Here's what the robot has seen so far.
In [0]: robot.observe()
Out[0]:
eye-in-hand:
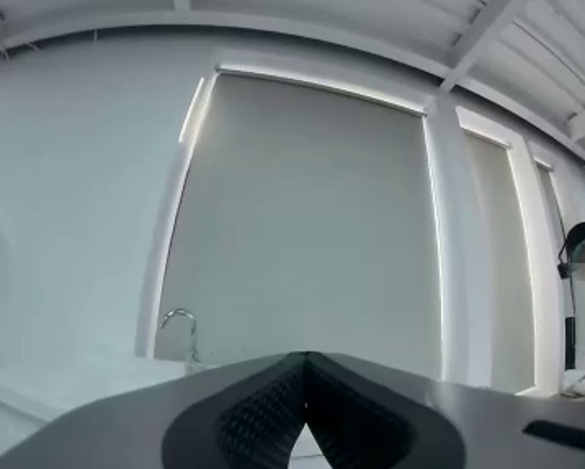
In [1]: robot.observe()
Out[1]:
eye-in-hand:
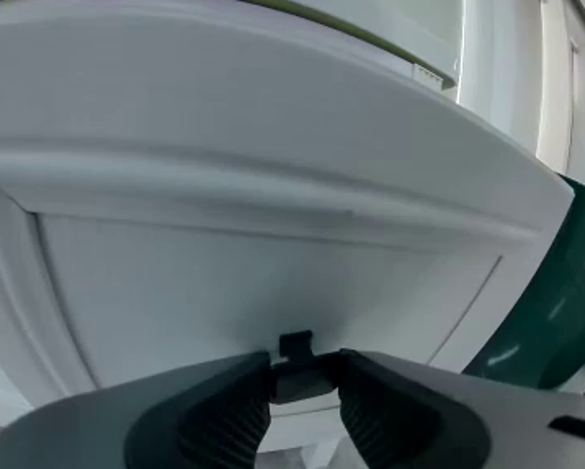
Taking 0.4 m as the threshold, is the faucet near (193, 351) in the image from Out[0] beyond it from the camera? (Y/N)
Y
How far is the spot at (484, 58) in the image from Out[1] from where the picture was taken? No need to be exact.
roughly 0.8 m
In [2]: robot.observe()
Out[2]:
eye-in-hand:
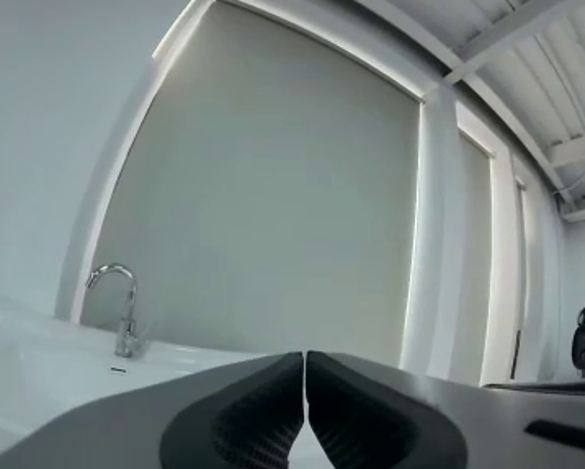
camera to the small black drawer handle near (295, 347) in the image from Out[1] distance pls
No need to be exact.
roughly 0.1 m
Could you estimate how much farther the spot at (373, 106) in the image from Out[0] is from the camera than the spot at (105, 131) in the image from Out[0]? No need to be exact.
roughly 0.5 m
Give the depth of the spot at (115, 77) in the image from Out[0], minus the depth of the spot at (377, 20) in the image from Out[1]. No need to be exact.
1.0 m
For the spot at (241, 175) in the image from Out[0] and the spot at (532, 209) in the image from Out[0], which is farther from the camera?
the spot at (532, 209) in the image from Out[0]
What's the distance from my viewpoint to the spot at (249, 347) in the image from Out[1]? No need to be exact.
roughly 0.1 m
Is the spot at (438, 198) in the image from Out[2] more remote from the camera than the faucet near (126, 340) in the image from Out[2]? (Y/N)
Y
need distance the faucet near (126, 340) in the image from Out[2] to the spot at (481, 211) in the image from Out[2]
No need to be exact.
roughly 2.3 m
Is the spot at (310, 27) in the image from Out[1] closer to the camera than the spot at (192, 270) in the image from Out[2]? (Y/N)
Y
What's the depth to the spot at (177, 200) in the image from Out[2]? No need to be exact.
roughly 0.9 m
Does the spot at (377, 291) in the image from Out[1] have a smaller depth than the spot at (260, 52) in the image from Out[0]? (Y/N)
Y
